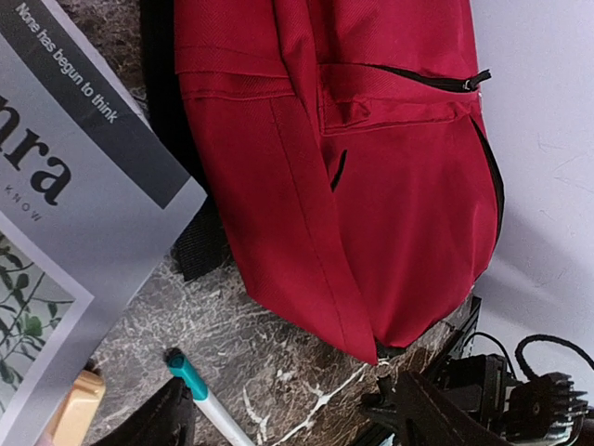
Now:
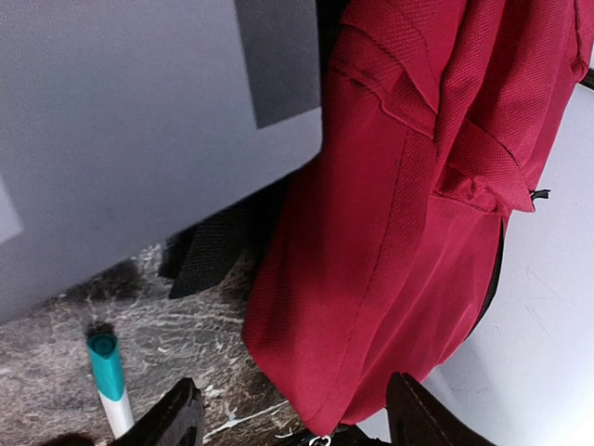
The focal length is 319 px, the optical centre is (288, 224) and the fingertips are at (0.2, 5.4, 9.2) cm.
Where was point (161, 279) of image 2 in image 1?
[190, 304]
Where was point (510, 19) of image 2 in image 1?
out of view
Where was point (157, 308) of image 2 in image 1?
[201, 325]
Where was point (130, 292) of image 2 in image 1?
[177, 321]
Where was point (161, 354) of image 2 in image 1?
[222, 357]
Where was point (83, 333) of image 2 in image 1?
[163, 360]
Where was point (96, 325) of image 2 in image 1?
[168, 352]
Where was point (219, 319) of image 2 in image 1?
[249, 316]
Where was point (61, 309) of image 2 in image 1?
[142, 350]
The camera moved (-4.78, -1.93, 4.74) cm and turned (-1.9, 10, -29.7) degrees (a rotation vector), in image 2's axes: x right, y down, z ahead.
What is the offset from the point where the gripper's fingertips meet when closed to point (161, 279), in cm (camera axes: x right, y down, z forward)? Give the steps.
In image 1: (190, 304)
Lens distortion: small
Without the rotation = (190, 304) rotated by (1.9, -10, 29.7) degrees = (101, 221)
Disparity in x = 101 − 161 = -60 px
Pixels from centre = 101 − 288 = -187 px
Depth = (focal length × move right − pixels from centre × move ahead) ÷ disparity = (319 × (-4.78) − (-187) × 4.74) ÷ (-60) = (-1524.82 − (-886.38)) ÷ (-60) = -638.44 ÷ (-60) = 10.6 cm
Right of the camera ≈ -4.5 cm
Down from the camera ≈ 1.9 cm
From the fingertips = (right, down, depth) − fingertips = (-4.5, 1.9, 10.6) − (0.2, 5.4, 9.2) = (-4.7, -3.5, 1.4) cm
Between the fingers? no
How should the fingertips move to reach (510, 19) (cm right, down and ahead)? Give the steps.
In image 1: out of view, so can't triangulate
Depth ≈ 10.2 cm
Right of the camera ≈ 10.4 cm
Down from the camera ≈ -9.6 cm
From the fingertips = (right, down, depth) − fingertips = (10.4, -9.6, 10.2) − (0.2, 5.4, 9.2) = (10.2, -15.0, 1.0) cm
Between the fingers? no
